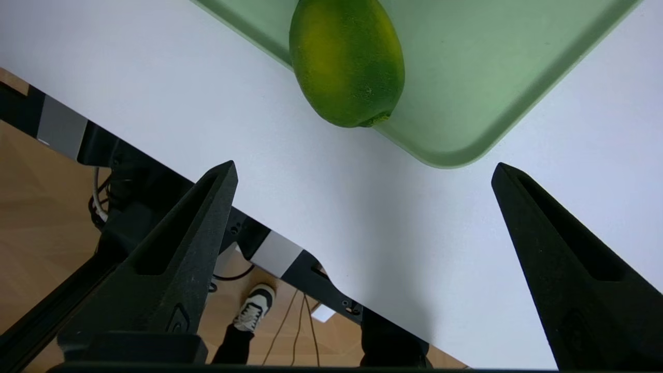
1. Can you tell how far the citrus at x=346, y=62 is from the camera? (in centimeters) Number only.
17.9
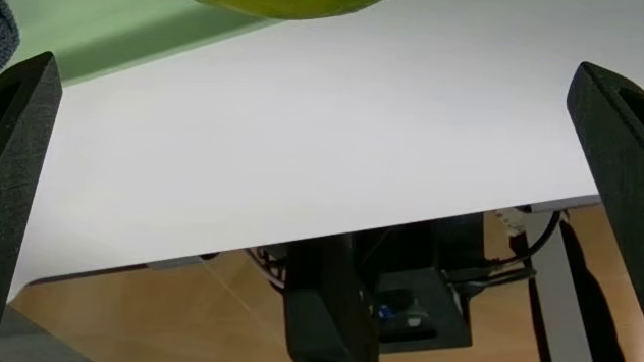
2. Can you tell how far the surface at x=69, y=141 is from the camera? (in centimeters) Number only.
27.9
